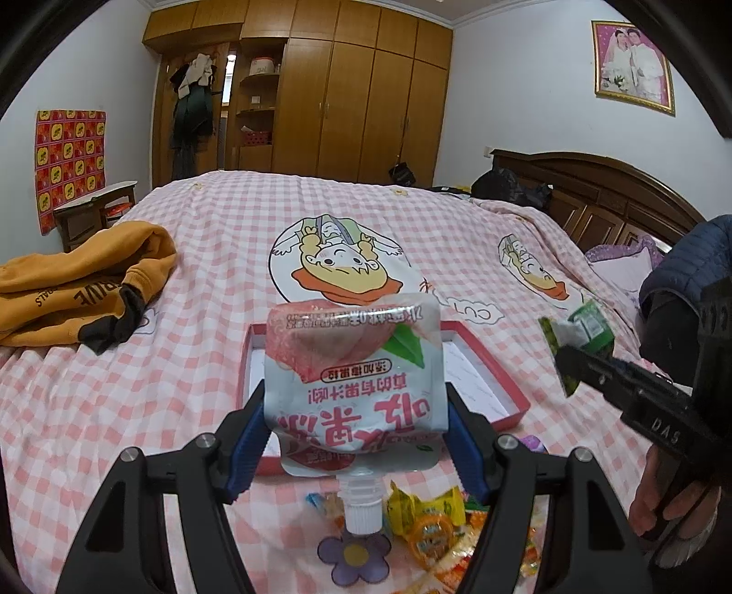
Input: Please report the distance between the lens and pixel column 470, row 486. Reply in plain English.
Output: Pixel column 470, row 486 is at a depth of 6.8 centimeters.
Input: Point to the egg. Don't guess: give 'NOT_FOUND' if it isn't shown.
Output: NOT_FOUND
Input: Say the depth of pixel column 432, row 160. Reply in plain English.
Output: The picture puts pixel column 432, row 160 at a depth of 254.4 centimeters.
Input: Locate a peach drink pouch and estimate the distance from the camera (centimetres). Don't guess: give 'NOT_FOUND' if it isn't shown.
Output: column 354, row 389, 9.4 centimeters
